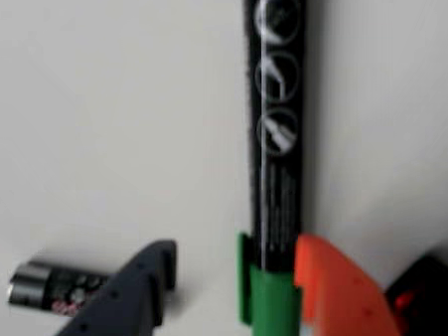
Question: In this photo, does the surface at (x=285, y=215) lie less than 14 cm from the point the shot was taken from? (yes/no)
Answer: no

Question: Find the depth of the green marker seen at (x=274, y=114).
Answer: around 20.4 cm

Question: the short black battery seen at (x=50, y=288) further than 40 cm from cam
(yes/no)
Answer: no

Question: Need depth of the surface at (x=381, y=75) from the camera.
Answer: around 21.1 cm

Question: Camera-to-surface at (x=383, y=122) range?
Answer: around 21.6 cm

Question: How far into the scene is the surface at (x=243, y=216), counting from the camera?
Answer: around 22.7 cm

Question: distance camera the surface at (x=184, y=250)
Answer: around 23.1 cm

